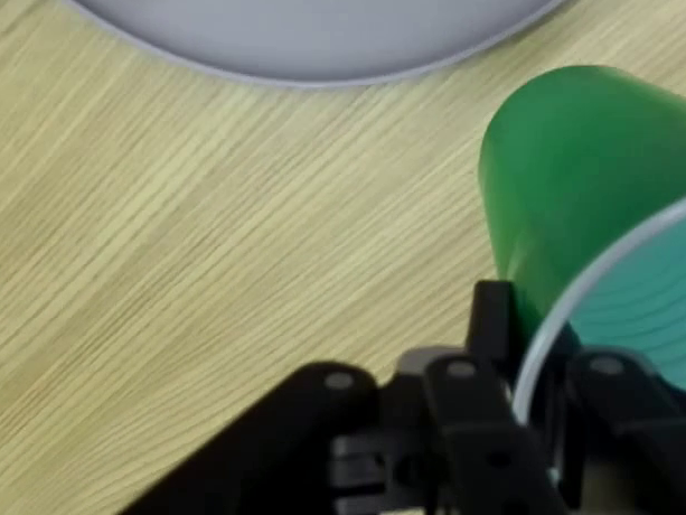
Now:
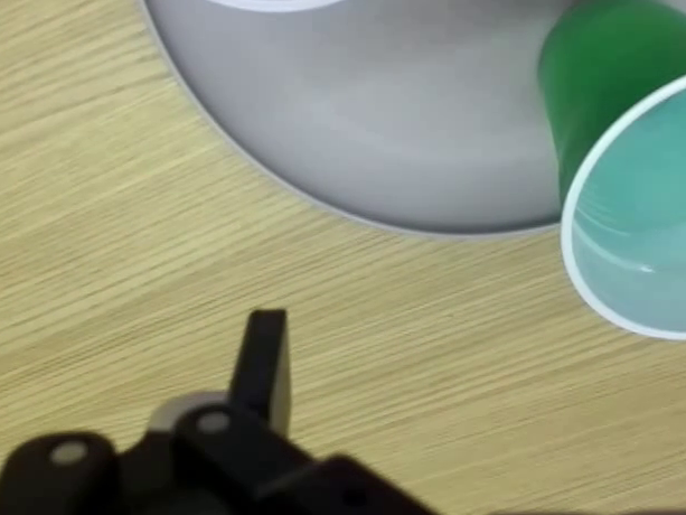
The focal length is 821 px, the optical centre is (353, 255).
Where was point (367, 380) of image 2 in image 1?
[408, 275]
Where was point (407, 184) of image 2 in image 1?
[358, 26]
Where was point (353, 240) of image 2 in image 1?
[325, 116]
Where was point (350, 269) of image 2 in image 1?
[338, 151]
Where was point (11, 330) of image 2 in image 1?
[30, 326]
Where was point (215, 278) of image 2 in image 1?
[199, 207]
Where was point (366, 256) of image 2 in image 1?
[349, 131]
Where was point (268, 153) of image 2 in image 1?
[191, 44]
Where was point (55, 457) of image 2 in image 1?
on the gripper
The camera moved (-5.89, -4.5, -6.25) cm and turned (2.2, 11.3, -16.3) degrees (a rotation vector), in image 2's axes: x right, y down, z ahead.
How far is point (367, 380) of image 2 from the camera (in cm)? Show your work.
Match in image 1: (408, 275)
Lens distortion: small
Corrected for the turn = (408, 275) rotated by (-2.2, -11.3, 16.3) degrees = (235, 298)
Parallax in x = 235 - 367 = -132 px
Pixels from centre = 235 - 353 = -118 px
Depth = (focal length * move right - pixels from centre * move ahead) / parallax = (821 * (-5.89) - (-118) * (-6.25)) / (-132) = (-4835.69 - 737.5) / (-132) = -5573.19 / (-132) = 42.2 cm
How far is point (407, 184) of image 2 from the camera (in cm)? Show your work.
Match in image 1: (358, 26)
Lens distortion: small
Corrected for the turn = (358, 26) rotated by (-2.2, -11.3, 16.3) degrees = (258, 45)
Parallax in x = 258 - 407 = -149 px
Pixels from centre = 258 - 353 = -95 px
Depth = (focal length * move right - pixels from centre * move ahead) / parallax = (821 * (-5.89) - (-95) * (-6.25)) / (-149) = (-4835.69 - 593.75) / (-149) = -5429.44 / (-149) = 36.4 cm
